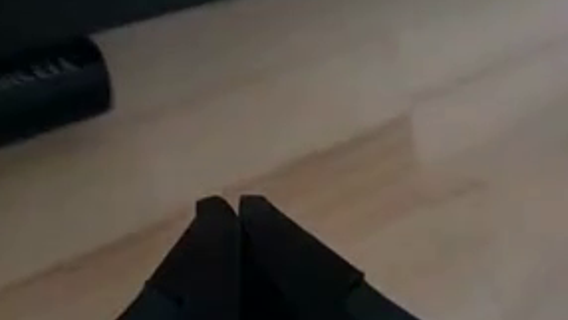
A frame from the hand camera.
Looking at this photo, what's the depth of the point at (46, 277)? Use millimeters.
115
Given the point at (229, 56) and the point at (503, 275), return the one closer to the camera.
point at (229, 56)
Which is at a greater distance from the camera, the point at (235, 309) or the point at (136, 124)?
point at (136, 124)
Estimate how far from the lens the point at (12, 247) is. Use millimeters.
110
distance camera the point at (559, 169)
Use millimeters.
197
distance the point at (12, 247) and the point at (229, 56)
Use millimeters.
57
